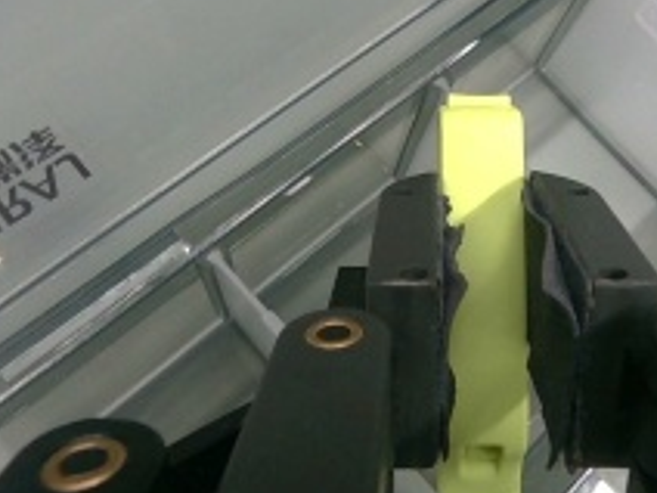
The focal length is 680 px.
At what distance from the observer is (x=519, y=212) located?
0.305ft

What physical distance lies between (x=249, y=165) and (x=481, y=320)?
47 mm

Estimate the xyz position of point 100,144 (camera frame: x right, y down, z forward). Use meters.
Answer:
(-0.046, -0.021, 0.148)

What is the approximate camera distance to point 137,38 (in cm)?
15.8

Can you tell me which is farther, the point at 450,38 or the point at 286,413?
the point at 450,38

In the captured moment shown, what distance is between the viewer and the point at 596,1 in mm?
136

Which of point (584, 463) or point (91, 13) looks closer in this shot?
point (584, 463)

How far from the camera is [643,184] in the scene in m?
0.159

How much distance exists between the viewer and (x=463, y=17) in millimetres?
124

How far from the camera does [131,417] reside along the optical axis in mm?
135

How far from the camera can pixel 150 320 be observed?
0.140 m

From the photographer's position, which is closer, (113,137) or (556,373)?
(556,373)

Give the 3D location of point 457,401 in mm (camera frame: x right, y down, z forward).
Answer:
(18, 21, 90)

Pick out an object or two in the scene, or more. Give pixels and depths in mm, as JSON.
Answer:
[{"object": "yellow-green plastic clip", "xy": [481, 184], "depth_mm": 94}]

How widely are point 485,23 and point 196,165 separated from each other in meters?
0.064

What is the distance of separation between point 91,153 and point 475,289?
0.267 ft

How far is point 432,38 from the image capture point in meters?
0.123

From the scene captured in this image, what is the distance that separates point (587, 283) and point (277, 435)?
1.49 inches
